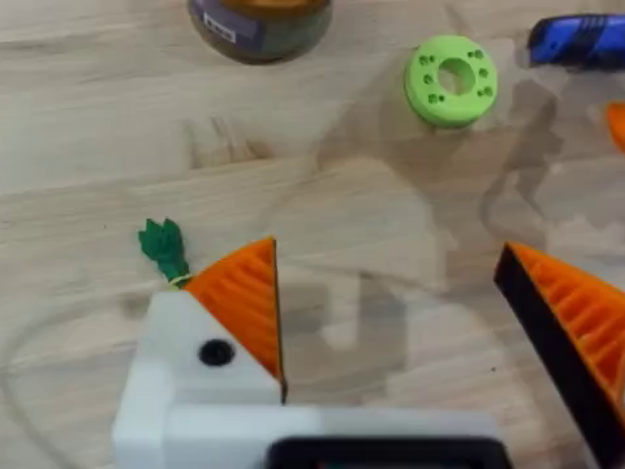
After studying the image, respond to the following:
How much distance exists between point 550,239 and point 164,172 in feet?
1.215

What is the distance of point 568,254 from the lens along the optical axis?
47.8 cm

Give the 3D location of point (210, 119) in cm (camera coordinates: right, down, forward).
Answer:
(-9.3, -10.5, 42.7)

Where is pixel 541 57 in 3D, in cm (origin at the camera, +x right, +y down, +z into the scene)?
(22.9, -17.8, 49.8)

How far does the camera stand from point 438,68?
476mm

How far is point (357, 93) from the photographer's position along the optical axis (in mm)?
461

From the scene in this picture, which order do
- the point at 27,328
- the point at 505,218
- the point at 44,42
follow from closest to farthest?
the point at 27,328 < the point at 44,42 < the point at 505,218

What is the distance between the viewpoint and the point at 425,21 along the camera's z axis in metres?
0.490

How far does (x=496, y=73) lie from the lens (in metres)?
0.495

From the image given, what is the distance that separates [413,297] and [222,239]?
181 millimetres

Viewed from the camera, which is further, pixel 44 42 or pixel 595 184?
pixel 595 184

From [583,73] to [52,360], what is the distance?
579 millimetres

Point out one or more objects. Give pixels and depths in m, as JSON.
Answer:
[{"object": "small dark-green vegetable", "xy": [164, 248], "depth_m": 0.381}]

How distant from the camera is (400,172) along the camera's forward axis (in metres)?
0.456

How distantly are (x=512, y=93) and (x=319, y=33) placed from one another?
0.204 m

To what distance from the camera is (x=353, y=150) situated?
1.476ft

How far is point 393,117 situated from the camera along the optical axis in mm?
464
